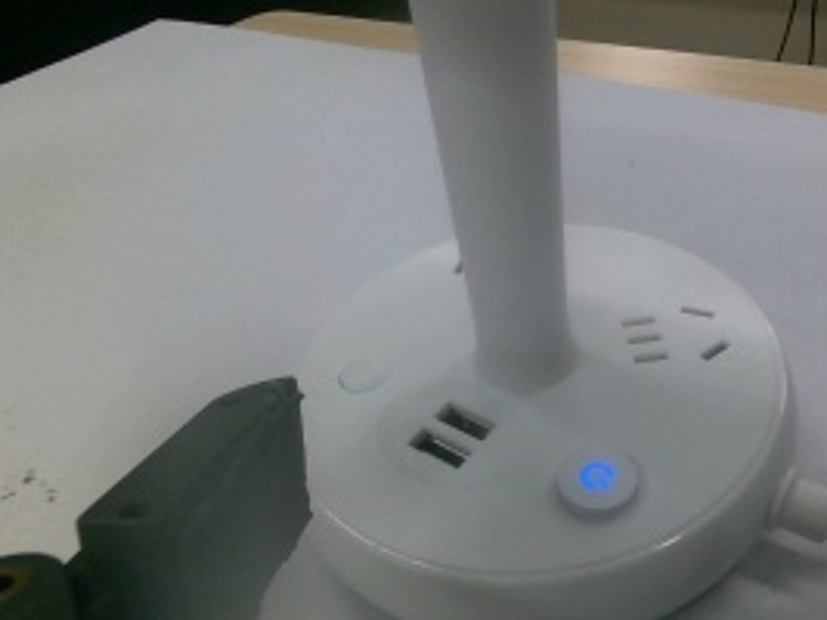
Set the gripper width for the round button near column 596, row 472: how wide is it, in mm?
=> 14 millimetres.
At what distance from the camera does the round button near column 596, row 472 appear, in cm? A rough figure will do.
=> 13 centimetres.
